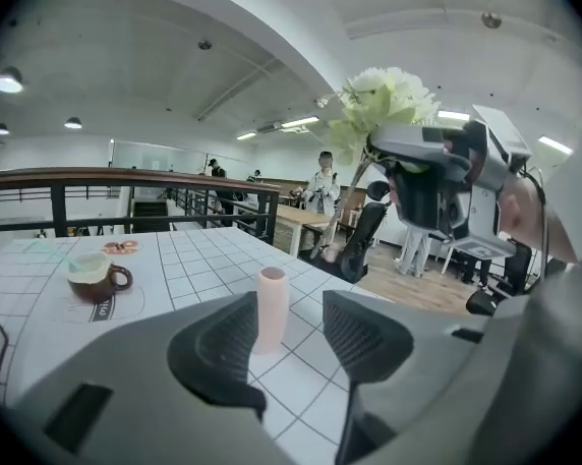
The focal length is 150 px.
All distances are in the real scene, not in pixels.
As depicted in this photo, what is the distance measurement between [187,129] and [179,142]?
0.53 meters

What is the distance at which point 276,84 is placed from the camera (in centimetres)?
244.6

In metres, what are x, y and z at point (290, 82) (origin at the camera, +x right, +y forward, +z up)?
(-0.016, 2.327, 3.057)

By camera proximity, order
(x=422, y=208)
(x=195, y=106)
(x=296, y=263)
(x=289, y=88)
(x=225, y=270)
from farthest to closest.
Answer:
(x=195, y=106) → (x=289, y=88) → (x=296, y=263) → (x=225, y=270) → (x=422, y=208)

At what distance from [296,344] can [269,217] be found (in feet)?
3.38

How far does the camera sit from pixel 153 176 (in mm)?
513

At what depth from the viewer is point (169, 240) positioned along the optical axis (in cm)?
46.0

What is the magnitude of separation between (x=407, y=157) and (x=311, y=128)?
16.203ft

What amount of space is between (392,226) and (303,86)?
3.83 m

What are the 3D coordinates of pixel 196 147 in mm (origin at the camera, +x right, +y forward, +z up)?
(-3227, 4285, 2864)

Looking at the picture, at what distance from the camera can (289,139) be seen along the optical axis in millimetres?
4752

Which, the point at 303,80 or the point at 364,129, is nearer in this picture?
the point at 364,129

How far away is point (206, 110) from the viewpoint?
3398mm

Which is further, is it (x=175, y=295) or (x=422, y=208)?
(x=175, y=295)

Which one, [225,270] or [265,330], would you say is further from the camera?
[225,270]

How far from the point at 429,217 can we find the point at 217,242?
1.909ft

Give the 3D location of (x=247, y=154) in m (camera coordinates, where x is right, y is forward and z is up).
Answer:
(-1.652, 5.265, 2.957)

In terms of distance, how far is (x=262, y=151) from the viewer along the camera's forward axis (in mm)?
5244

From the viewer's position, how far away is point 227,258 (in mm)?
438

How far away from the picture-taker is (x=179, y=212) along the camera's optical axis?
319.1cm

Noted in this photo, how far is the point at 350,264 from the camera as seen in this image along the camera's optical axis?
116.8cm

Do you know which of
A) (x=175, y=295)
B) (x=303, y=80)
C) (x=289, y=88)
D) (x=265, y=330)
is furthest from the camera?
(x=289, y=88)

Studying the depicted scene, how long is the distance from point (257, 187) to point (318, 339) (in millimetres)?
960
